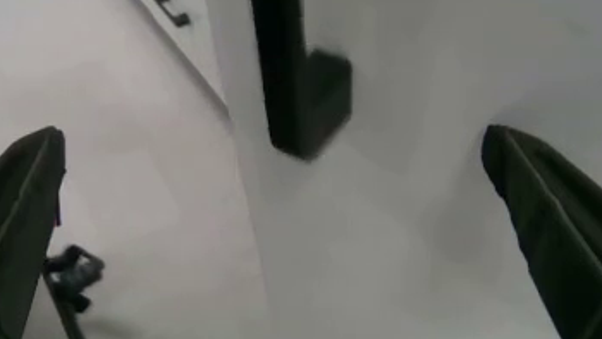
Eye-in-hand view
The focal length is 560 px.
Input: Which is farther away in this picture, the surface at column 157, row 277 or the surface at column 2, row 183?
A) the surface at column 2, row 183 B) the surface at column 157, row 277
Output: B)
Input: Which is farther away in this picture, the surface at column 18, row 47 or the surface at column 162, row 198?
A) the surface at column 162, row 198 B) the surface at column 18, row 47
Output: B)
Input: Is the surface at column 40, row 45 more distant from the camera than 900 mm?
A) No B) Yes
Output: B)
Input: What is the depth value of the surface at column 190, row 107?
A) 1042 mm B) 122 mm C) 249 mm D) 510 mm
Output: A)
Input: Checking: how far is the surface at column 6, row 104 from my camera right now?
A) 1080 mm B) 514 mm
Output: A)
Input: what is distance between the surface at column 2, row 183 and the surface at column 6, row 104
A) 1125 mm B) 347 mm C) 513 mm D) 760 mm
Output: A)
